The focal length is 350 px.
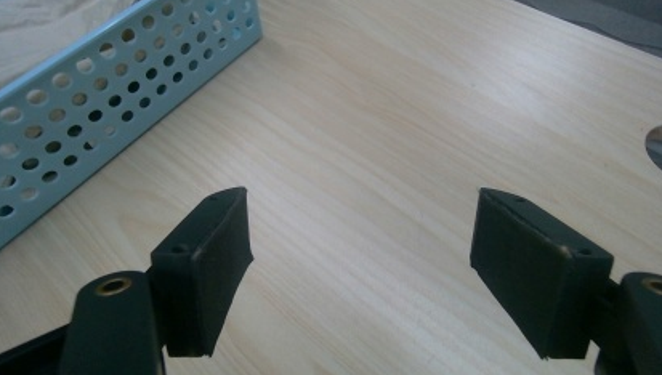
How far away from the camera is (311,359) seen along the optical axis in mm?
184

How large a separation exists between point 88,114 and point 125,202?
0.060 metres

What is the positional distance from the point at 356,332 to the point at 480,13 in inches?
11.41

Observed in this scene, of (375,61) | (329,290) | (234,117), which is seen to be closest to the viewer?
(329,290)

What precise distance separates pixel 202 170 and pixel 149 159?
1.65 inches

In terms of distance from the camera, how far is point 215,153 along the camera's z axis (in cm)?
24.8

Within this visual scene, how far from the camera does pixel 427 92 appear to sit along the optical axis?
0.881ft

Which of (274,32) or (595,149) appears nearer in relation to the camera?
(595,149)

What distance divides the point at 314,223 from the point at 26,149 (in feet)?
0.559

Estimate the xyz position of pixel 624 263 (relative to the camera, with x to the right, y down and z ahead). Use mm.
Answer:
(170, 44, 202)

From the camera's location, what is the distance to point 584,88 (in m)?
0.265

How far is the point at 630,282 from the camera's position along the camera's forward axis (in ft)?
0.206

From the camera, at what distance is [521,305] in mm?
79

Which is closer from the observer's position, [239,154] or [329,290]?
[329,290]

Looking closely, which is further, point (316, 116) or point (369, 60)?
point (369, 60)

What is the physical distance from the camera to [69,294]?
0.204 metres

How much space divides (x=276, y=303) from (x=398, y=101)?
0.169m

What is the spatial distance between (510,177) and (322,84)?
153 millimetres

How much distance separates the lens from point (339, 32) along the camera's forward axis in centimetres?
30.4

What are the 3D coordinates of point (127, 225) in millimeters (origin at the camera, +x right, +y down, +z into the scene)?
(-132, 24, 223)

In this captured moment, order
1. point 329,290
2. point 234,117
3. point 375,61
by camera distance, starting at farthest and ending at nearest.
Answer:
point 375,61 → point 234,117 → point 329,290

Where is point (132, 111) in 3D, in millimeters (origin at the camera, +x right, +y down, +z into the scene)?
(-137, -53, 238)

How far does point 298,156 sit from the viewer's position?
0.801ft
